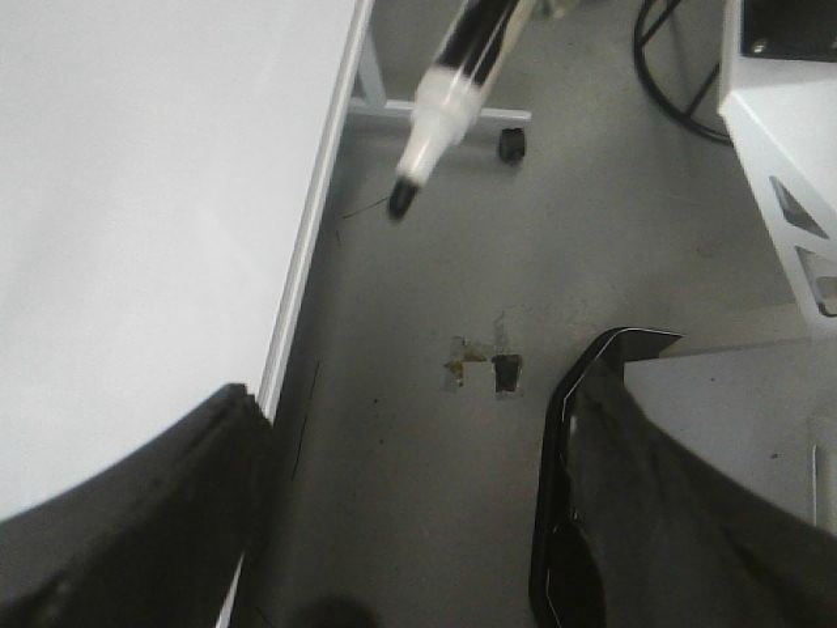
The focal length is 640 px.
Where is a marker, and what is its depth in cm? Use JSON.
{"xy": [454, 85], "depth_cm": 13.5}
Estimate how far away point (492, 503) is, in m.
1.030
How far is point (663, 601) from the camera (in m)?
0.083
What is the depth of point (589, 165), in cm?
120.5
